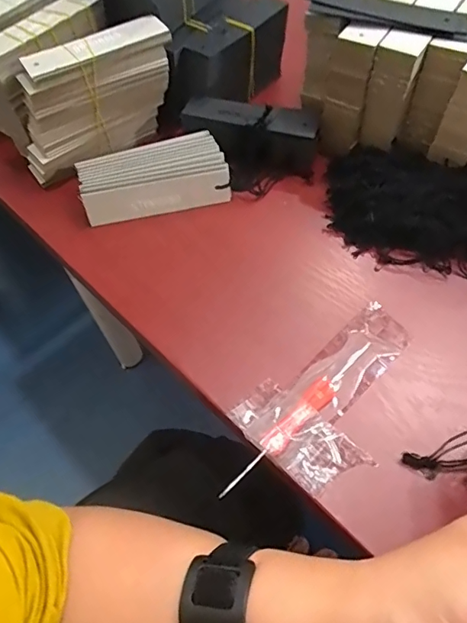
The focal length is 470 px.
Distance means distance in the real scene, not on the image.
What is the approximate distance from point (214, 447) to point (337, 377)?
0.15m

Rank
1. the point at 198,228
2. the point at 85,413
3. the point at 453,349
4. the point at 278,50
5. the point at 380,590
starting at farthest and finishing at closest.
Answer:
the point at 85,413
the point at 278,50
the point at 198,228
the point at 453,349
the point at 380,590

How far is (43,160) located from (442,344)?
373 millimetres

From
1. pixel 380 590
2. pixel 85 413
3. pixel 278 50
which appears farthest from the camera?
pixel 85 413

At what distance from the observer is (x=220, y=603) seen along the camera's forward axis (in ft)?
0.77

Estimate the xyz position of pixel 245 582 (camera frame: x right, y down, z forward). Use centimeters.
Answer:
(0.6, 14.0, 24.2)

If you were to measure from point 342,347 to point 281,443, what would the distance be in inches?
3.42

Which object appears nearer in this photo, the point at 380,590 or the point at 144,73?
the point at 380,590

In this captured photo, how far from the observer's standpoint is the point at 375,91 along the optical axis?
400mm

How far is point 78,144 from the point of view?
0.44m

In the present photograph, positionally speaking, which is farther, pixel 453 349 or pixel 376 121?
pixel 376 121

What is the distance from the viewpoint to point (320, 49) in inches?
16.16

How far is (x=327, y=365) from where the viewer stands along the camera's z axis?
0.33 metres

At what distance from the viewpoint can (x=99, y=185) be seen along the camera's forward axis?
0.41 m

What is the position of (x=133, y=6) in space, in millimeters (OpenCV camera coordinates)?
(-88, -271, 415)

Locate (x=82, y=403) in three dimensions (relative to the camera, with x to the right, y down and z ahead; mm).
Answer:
(-383, 233, 1183)

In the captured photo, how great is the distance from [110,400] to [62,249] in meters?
0.83

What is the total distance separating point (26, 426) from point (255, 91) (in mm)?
920

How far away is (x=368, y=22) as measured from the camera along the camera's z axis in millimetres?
388

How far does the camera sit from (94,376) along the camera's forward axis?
1.20m

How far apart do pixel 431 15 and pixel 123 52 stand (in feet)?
0.85

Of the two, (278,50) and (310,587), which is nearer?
(310,587)

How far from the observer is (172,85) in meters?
0.45
